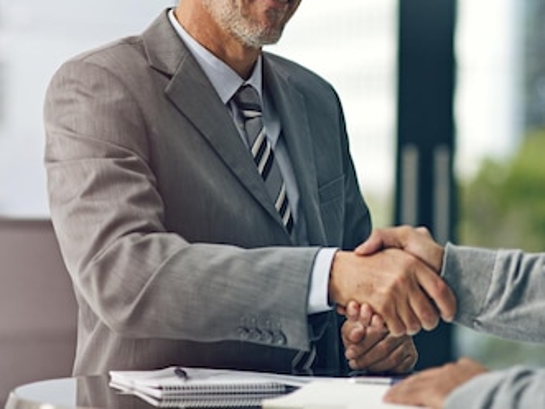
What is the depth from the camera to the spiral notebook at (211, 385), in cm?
185.4
